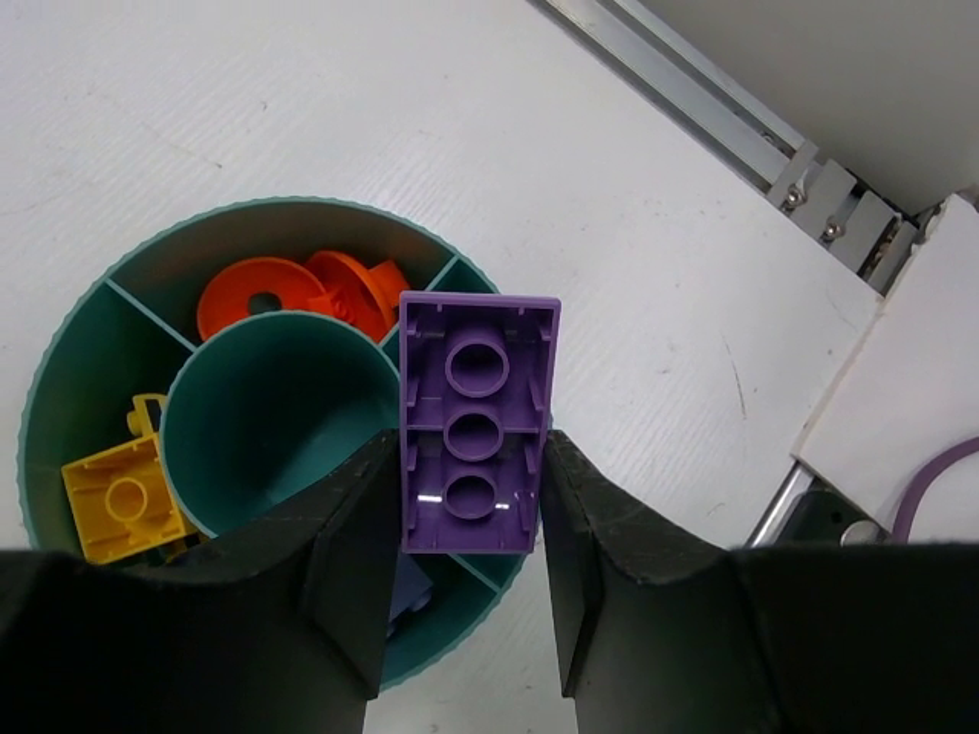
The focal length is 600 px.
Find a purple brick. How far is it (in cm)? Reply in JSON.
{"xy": [478, 352], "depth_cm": 13.7}
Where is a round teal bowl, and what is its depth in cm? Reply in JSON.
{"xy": [124, 344], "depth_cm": 19.3}
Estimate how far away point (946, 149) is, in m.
0.329
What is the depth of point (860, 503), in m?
0.300
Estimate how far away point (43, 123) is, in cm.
26.4
